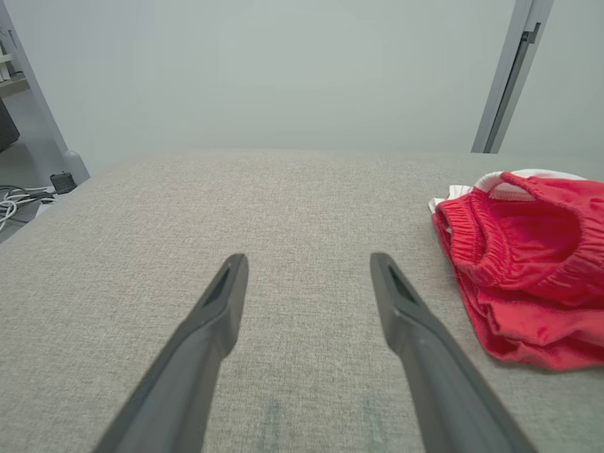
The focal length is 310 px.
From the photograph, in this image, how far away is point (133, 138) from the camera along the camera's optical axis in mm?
699

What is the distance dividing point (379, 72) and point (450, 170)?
1.055ft

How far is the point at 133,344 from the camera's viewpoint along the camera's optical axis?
186 mm

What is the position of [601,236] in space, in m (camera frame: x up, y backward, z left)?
(-0.005, -0.142, -0.147)

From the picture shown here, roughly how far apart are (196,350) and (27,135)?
75.82 inches

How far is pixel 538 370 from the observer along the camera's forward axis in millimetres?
157

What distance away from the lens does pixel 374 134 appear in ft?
2.093

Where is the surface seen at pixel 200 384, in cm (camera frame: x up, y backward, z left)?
(-3.4, -6.7, 2.1)

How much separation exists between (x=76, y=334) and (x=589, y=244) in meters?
0.291

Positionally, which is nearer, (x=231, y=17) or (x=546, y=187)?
(x=546, y=187)

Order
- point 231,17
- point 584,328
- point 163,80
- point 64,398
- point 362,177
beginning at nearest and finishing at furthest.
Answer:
1. point 584,328
2. point 64,398
3. point 362,177
4. point 231,17
5. point 163,80

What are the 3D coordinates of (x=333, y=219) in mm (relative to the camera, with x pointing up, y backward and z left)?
(5, -265, -26)

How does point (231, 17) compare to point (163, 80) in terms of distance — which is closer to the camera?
point (231, 17)

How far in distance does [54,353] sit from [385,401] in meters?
0.191

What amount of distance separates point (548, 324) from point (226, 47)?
2.031 ft

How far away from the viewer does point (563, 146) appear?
2.018 feet

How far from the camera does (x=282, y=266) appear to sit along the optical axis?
0.225m

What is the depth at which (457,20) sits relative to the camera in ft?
1.640

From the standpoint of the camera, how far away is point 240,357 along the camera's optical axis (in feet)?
0.575

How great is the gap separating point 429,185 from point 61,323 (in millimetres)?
317

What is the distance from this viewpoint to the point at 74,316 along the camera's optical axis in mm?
206

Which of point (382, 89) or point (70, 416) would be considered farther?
point (382, 89)

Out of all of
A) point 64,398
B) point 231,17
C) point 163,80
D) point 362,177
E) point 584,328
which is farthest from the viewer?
point 163,80
